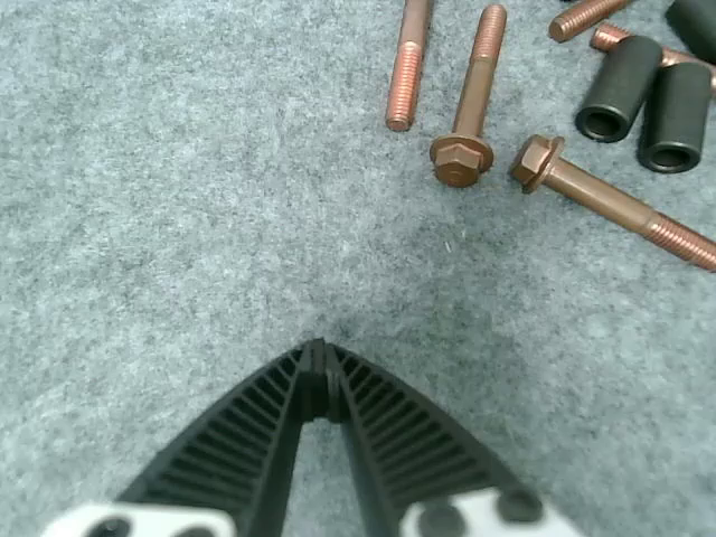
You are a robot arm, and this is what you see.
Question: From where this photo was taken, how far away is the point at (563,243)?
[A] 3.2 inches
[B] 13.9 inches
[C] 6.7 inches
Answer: C

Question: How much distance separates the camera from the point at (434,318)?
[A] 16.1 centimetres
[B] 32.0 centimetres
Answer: A

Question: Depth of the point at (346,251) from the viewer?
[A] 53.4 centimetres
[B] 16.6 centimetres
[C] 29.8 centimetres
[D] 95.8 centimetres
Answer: B

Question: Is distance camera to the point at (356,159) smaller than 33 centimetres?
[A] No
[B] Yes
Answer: B

